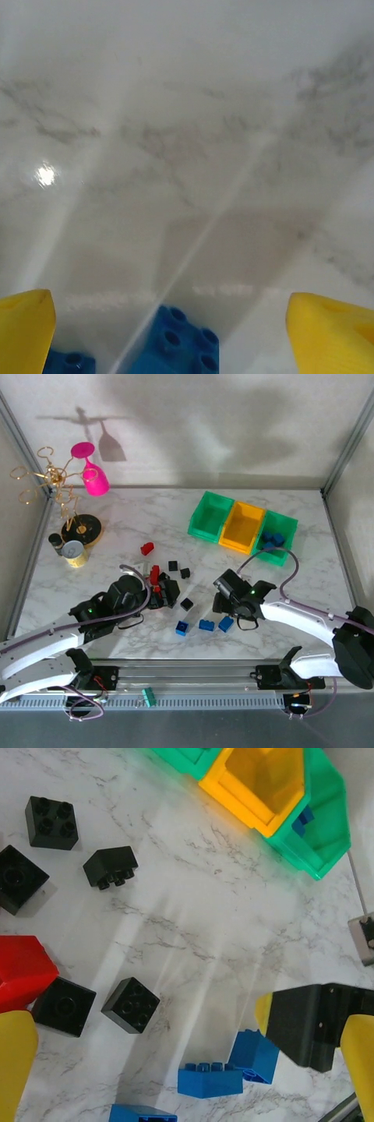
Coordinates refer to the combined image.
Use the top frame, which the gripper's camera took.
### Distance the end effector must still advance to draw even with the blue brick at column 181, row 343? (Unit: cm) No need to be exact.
1 cm

